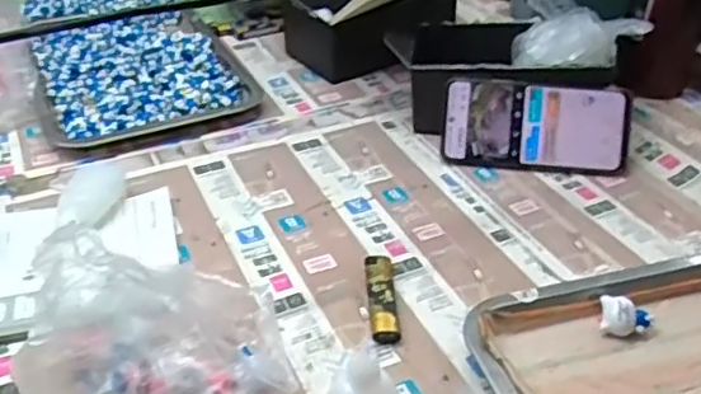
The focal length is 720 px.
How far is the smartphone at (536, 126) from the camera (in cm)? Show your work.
Opposite edges: (444, 119), (629, 135)
Actual size across the line of sight ≈ 17.1 cm
Size in the image = √((629 − 444)² + (135 − 119)²) = 186 px
Depth = focal length × actual size ÷ size in the image = 720 × 17.1 ÷ 186 = 66.2 cm
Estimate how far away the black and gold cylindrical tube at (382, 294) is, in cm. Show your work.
Opposite edges: (378, 255), (386, 345)
Actual size across the line of sight ≈ 6.5 cm
Size in the image = √((386 − 378)² + (345 − 255)²) = 90 px
Depth = focal length × actual size ÷ size in the image = 720 × 6.5 ÷ 90 = 52.0 cm
